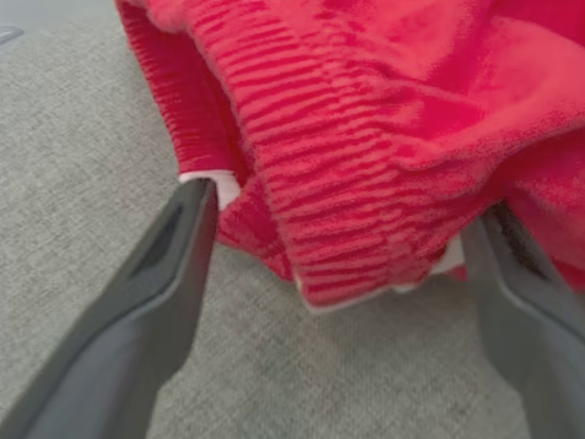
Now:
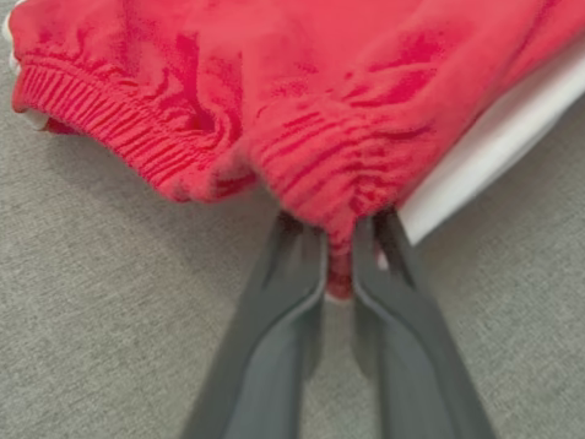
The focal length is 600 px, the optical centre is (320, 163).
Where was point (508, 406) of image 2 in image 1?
out of view
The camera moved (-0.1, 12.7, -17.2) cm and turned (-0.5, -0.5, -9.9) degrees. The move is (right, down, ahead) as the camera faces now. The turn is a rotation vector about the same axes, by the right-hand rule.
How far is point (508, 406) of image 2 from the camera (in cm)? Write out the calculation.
In image 1: out of view, so can't triangulate
Depth ≈ 17.6 cm
